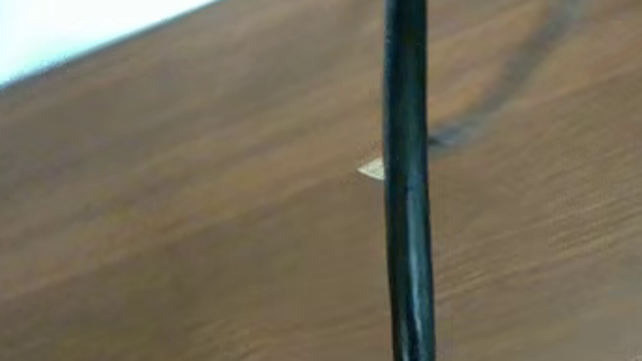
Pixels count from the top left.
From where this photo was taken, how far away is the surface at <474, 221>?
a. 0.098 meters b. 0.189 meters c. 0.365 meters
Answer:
c
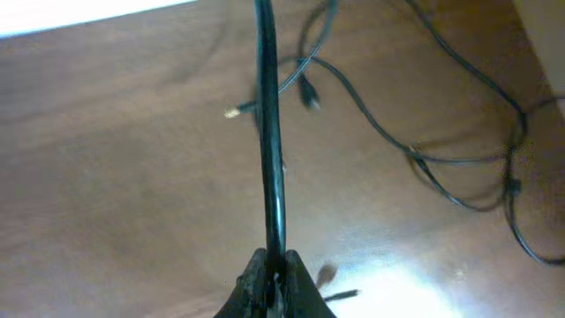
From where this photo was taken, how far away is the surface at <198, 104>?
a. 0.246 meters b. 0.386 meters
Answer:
b
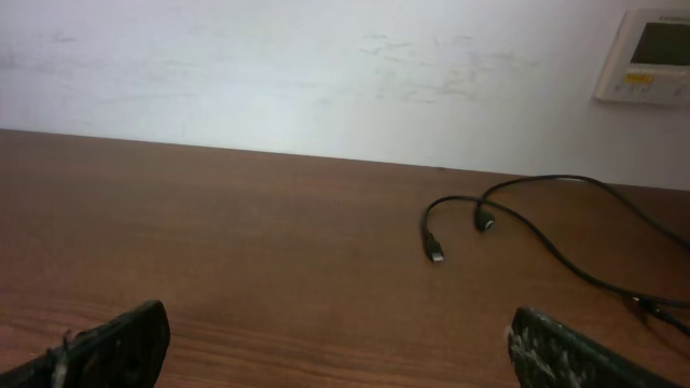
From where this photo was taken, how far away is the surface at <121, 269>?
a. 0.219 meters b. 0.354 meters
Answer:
b
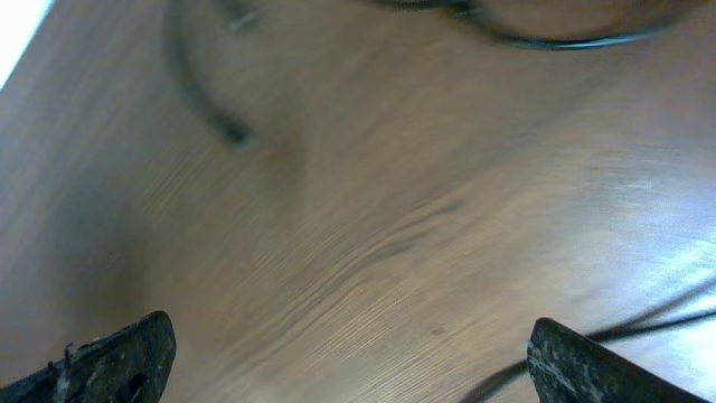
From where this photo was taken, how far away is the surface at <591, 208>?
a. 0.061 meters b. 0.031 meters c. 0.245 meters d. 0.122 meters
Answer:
c
